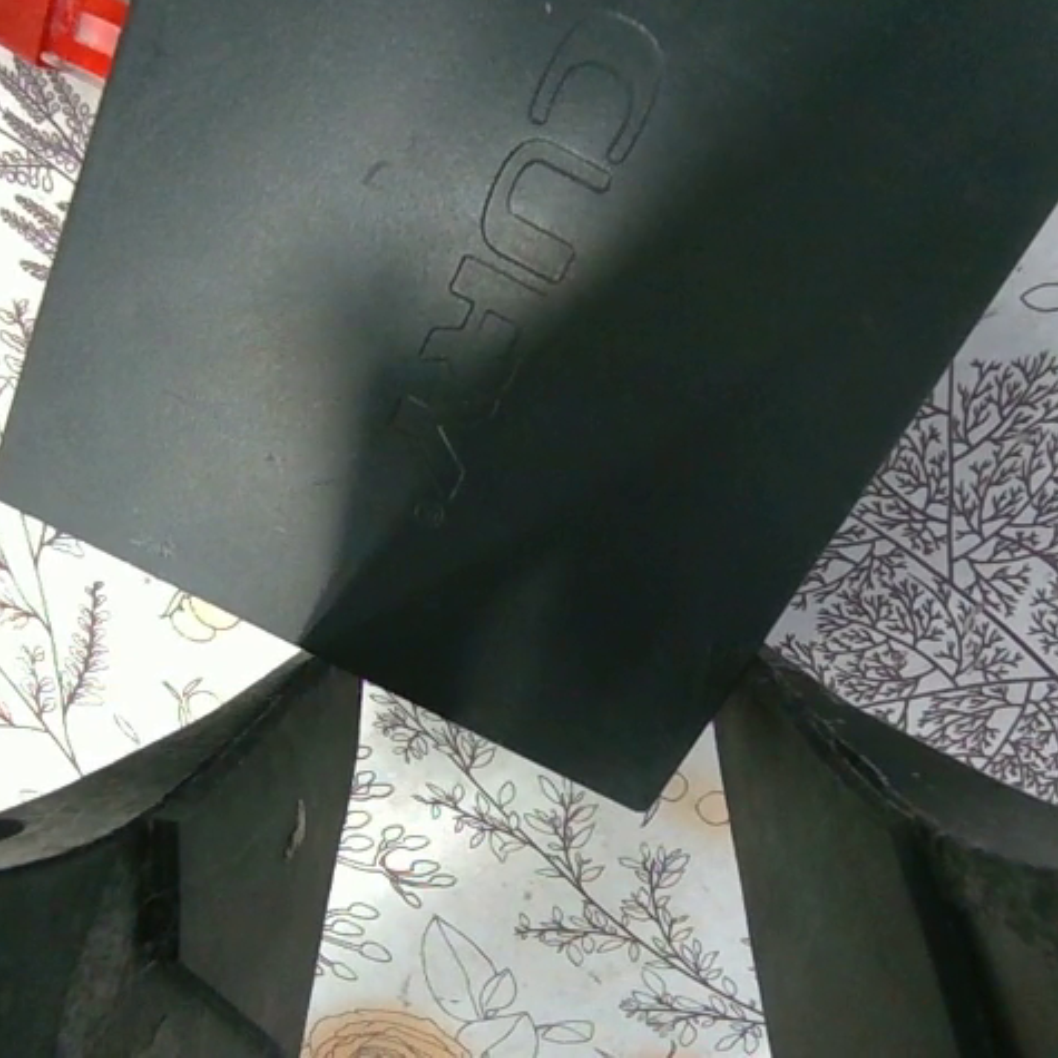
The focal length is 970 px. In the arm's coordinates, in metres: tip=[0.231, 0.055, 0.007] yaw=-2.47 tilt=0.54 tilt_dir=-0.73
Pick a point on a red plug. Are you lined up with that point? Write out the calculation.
Red plug: pixel (47, 38)
Where the gripper would land: (534, 652)
Error right in the picture ~ -0.057 m
Error up in the picture ~ 0.085 m
Picture right, in the arm's axes = (cos(yaw), sin(yaw)) = (cos(-2.47), sin(-2.47)) = (-0.783, -0.622)
Picture up, in the arm's axes = (-sin(yaw), cos(yaw)) = (0.622, -0.783)
Move = error right * picture right + error up * picture up = -0.057 * (-0.783, -0.622) + 0.085 * (0.622, -0.783) = (0.098, -0.031) m
New position = tip + move = (0.231, 0.055) + (0.098, -0.031) = (0.329, 0.024) m
Distance to move = sqrt(0.098**2 + (-0.031)**2) = 0.103 m
Lined up (within 0.02 m)? 0.103 >= 0.02, so no
